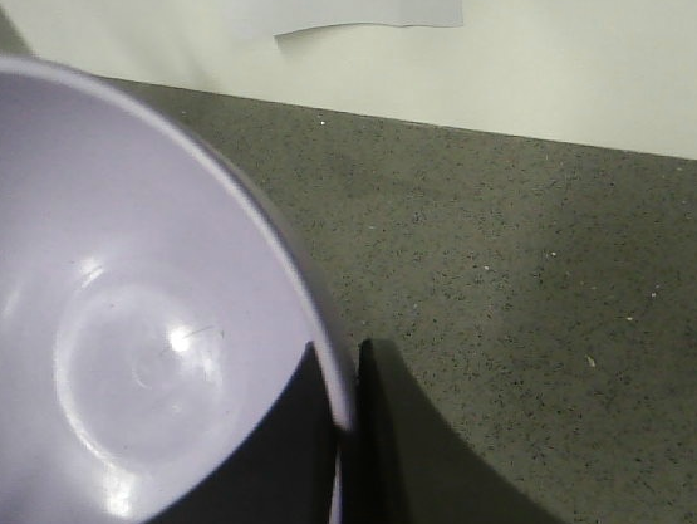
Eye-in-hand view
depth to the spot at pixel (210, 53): 64.1 centimetres
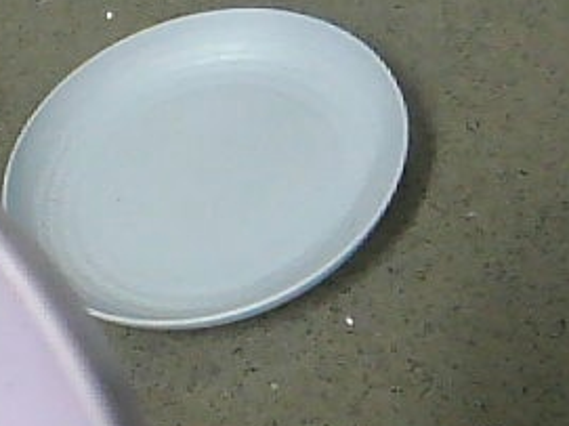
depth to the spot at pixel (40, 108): 59.3 centimetres
